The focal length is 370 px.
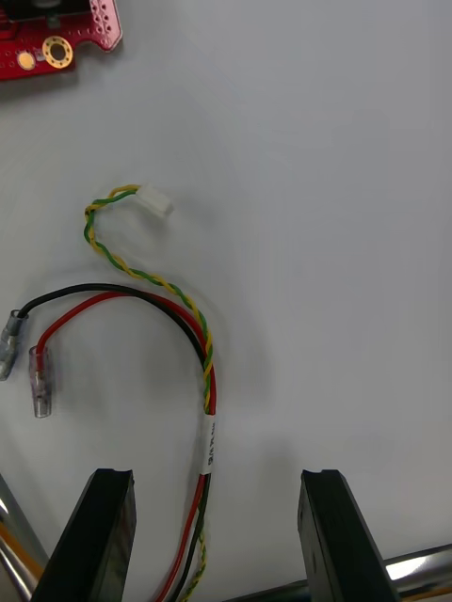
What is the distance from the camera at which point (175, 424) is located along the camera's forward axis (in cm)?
12.2

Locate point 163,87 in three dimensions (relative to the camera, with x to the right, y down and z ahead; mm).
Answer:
(-13, -51, 89)

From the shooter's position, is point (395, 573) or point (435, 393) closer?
point (435, 393)

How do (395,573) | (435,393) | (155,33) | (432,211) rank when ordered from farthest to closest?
(395,573) > (435,393) > (432,211) > (155,33)

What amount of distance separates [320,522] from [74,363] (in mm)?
78

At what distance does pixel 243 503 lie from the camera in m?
0.137

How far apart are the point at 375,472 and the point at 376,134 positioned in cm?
11.7

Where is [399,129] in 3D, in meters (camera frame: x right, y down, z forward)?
(0.048, -0.045, 0.097)

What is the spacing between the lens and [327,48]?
0.293 ft

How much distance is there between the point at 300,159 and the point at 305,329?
49 mm

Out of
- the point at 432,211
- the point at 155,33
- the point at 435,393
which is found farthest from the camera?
the point at 435,393

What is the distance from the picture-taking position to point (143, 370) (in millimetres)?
114

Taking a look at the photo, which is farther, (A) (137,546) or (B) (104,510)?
(A) (137,546)

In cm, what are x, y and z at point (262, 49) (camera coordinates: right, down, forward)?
(1.1, -6.0, 8.8)

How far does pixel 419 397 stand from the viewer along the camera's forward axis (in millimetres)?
128

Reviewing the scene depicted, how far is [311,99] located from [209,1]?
0.032m

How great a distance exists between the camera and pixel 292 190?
0.100 m

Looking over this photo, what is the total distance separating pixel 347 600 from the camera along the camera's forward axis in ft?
0.217

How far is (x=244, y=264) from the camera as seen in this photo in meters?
0.105

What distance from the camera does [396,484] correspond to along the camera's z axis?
141 millimetres

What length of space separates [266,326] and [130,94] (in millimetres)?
72

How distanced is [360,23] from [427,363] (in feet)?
0.331

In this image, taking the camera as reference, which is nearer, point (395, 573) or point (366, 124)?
point (366, 124)
